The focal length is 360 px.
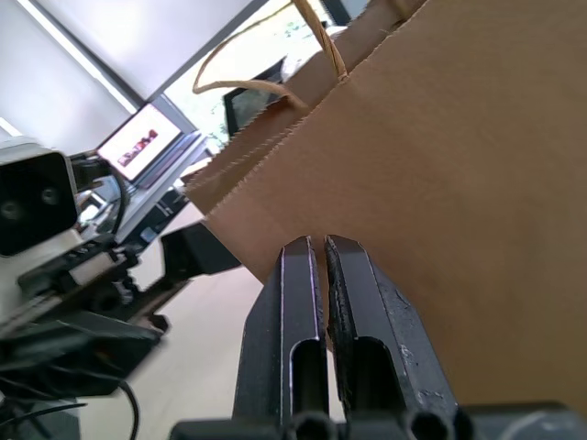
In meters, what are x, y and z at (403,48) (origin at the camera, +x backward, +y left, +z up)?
(-0.108, -0.034, 0.052)

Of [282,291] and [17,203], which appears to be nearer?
[282,291]

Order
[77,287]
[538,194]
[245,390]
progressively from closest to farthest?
[245,390]
[538,194]
[77,287]

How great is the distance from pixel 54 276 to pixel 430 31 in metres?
0.163

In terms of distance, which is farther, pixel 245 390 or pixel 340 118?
pixel 340 118

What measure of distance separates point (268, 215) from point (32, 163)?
0.363 ft

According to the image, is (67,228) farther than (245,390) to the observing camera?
Yes

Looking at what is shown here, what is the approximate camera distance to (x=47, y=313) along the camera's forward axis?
0.134m

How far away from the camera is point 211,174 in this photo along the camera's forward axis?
14.6 cm

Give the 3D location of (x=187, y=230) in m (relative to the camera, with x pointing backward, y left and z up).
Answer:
(-0.178, 0.050, -0.005)

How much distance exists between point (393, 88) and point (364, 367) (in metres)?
0.080

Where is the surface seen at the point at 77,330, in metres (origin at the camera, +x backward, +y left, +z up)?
(-0.122, 0.072, -0.037)

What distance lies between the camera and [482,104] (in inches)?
4.05

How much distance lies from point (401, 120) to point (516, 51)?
0.037 m

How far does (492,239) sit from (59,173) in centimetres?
17.0

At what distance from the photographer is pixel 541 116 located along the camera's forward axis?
0.104 m

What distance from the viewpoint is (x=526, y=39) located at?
0.334 feet

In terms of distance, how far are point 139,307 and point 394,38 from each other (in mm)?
148

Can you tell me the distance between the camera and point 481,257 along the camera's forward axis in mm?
101

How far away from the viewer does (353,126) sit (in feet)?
0.354

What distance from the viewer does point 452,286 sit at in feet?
0.334

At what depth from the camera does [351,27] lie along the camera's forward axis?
0.137m

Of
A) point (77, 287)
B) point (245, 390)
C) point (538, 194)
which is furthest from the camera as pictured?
point (77, 287)
